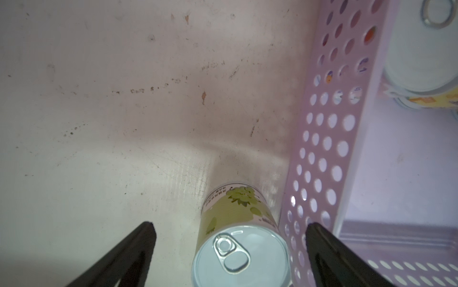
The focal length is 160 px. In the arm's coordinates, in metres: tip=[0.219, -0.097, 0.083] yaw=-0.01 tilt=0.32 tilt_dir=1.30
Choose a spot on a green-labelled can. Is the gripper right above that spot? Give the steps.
Green-labelled can: pixel (237, 218)
Going straight down, the gripper lands at: (223, 181)
Gap right in the image ≈ 0.008 m
Gap up in the image ≈ -0.005 m
Image right, in the arm's axes = (cos(yaw), sin(yaw)) = (cos(-0.01), sin(-0.01)) = (1.000, -0.010)
Image up, in the arm's axes = (-sin(yaw), cos(yaw)) = (0.010, 1.000)
Move = gap right × image right + gap up × image up = 0.008 × (1.000, -0.010) + (-0.005) × (0.010, 1.000) = (0.008, -0.005) m
New position = tip + move = (0.219, -0.097) + (0.008, -0.005) = (0.227, -0.102) m
Distance to move = √(0.008² + (-0.005)²) = 0.009 m
Lined up (within 0.02 m)? 0.009 < 0.02, so yes
